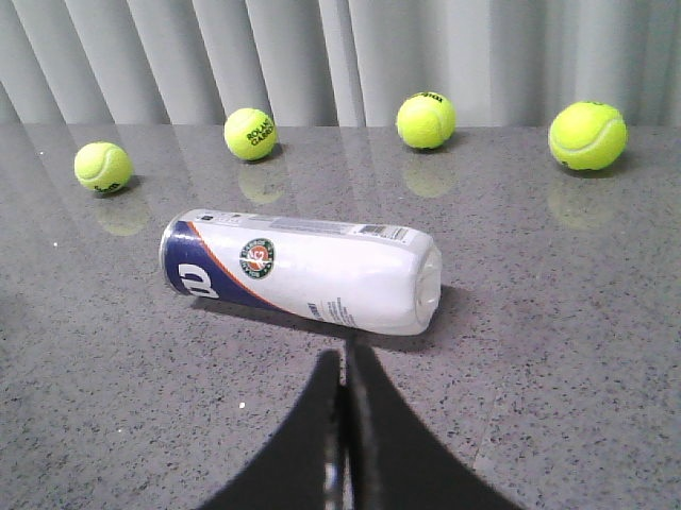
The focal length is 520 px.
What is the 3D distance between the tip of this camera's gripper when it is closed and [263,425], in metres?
0.222

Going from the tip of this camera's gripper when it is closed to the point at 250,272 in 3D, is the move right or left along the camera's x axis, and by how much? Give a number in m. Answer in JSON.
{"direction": "left", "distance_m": 0.064}

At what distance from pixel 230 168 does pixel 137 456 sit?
0.430m

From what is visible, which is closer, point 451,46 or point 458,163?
point 458,163

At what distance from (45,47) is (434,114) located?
74.2cm

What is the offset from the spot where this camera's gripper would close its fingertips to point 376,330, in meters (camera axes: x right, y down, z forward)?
(0.023, 0.026, 0.228)

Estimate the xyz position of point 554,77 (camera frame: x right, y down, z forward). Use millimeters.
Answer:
(260, -198, 631)

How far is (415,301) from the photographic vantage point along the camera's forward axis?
323mm

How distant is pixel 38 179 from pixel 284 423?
31.53 inches

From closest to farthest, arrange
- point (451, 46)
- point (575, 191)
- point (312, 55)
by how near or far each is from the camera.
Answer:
point (575, 191) < point (451, 46) < point (312, 55)

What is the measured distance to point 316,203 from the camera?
0.558 meters

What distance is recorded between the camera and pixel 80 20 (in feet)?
2.899

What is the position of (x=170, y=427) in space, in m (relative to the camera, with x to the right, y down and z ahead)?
(-0.104, 0.115, 0.329)

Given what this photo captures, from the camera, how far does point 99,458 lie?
318 mm

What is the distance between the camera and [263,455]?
0.074m

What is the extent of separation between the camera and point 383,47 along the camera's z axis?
2.192 feet

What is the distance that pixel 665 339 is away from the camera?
0.325 metres

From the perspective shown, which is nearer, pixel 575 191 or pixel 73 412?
pixel 73 412

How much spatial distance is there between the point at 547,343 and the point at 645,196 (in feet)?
0.710

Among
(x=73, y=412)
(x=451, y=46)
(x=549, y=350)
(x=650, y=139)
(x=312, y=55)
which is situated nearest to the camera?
(x=549, y=350)

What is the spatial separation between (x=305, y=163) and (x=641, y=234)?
14.91 inches

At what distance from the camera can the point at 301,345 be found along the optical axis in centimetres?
37.3

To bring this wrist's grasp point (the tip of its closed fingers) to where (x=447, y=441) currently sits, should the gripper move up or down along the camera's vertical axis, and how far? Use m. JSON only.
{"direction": "down", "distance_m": 0.077}

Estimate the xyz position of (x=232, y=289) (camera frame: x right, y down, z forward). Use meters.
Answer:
(-0.076, 0.034, 0.379)

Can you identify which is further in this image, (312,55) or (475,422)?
(312,55)

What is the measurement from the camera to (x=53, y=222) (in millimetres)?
617

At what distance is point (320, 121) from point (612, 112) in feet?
1.337
